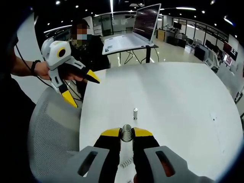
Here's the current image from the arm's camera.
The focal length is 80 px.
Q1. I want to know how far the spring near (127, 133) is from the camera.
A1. 10.3 cm or so.

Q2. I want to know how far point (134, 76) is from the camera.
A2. 41.1 cm or so.

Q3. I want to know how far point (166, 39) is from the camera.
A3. 347.9 cm or so.

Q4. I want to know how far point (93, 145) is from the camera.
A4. 20.6 cm or so.

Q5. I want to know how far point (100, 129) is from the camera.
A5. 24.5 cm or so.

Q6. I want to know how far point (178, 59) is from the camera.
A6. 219.8 cm or so.

